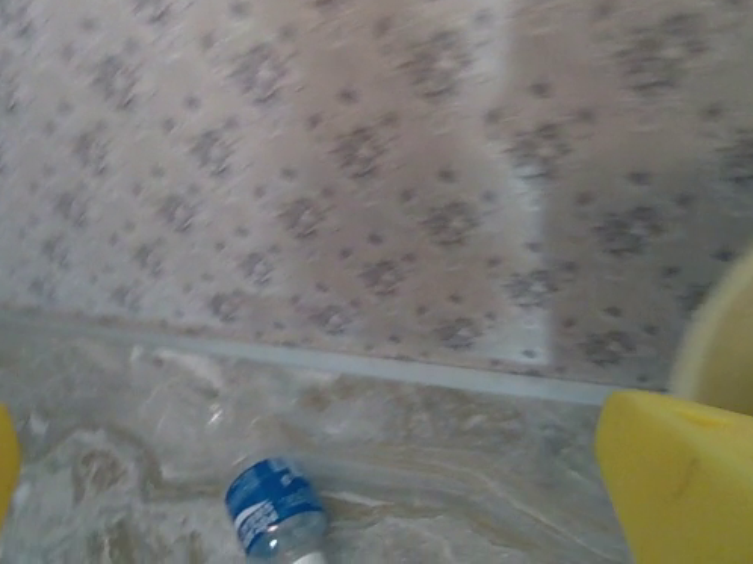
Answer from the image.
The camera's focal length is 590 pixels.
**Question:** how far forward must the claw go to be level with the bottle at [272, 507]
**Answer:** about 0.208 m

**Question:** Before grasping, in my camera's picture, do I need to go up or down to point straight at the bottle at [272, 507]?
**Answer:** down

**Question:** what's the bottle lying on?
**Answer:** the marble-look surface

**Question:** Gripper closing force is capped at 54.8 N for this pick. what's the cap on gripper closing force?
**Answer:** The closing force is capped at 54.8 N.

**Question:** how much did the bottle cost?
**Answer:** can't tell from a photo

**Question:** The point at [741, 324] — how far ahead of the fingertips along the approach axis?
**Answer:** about 0.094 m

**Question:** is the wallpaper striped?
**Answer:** no, it has a floral pattern

